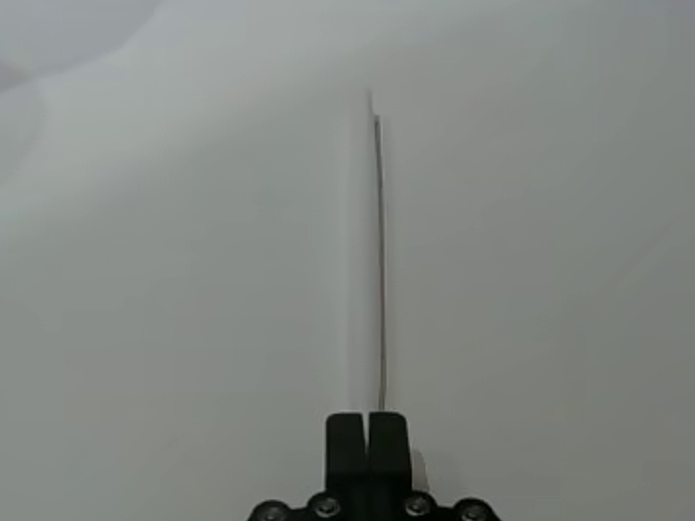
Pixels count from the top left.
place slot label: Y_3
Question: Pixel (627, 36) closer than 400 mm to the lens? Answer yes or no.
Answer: yes

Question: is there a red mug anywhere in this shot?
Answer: No, there's no red mug in view.

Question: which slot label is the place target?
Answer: The place target is slot Y_3.

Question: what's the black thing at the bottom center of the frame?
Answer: It's a black gripper with two jaws side by side.

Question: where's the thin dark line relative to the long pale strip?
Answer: next to it, along its right side

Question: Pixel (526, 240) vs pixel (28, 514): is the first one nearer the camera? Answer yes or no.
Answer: no

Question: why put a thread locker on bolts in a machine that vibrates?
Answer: It keeps the bolts from working loose under vibration.

